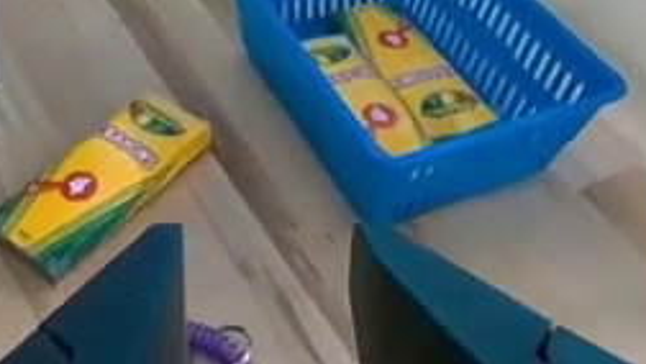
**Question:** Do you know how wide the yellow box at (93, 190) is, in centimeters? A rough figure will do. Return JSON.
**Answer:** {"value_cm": 4}

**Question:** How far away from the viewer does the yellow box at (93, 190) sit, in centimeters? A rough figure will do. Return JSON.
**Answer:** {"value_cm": 33}

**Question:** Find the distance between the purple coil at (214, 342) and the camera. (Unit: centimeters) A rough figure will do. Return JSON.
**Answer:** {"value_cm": 29}

